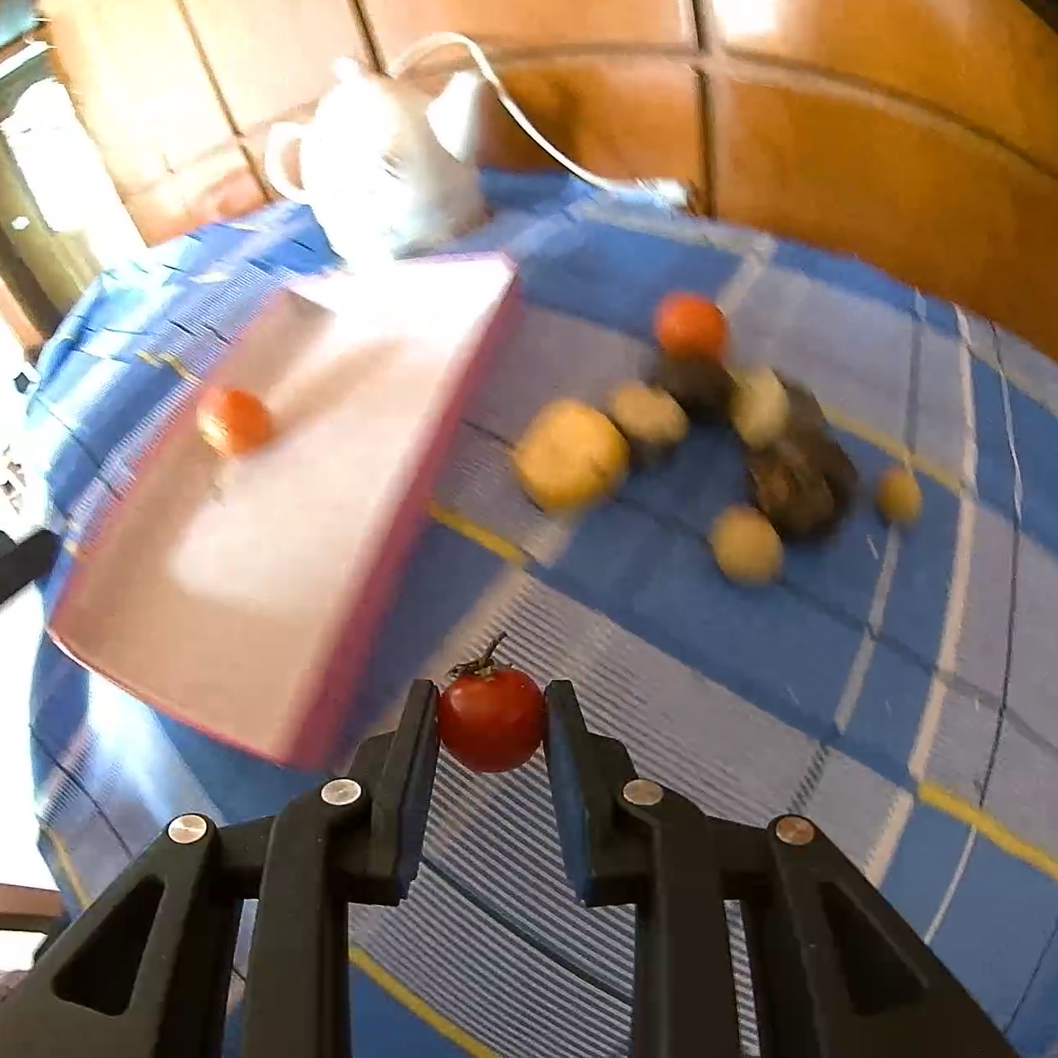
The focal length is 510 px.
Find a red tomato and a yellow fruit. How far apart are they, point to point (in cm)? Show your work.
Red tomato: pixel (493, 707), depth ≈ 11.0 cm
Yellow fruit: pixel (572, 456), depth ≈ 19.7 cm
Difference across the image ≈ 8.0 cm
Depth difference = 19.7 − 11.0 = 8.7 cm
Straight-line distance = √(difference across the image² + depth difference²) = √(8.0² + 8.7²) = 11.8 cm
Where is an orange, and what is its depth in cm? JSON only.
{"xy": [688, 321], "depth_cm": 22.4}
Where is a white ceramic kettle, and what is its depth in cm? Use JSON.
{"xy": [383, 186], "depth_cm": 32.3}
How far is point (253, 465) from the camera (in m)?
0.266
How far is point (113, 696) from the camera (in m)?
0.217
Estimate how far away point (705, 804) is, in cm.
14.2
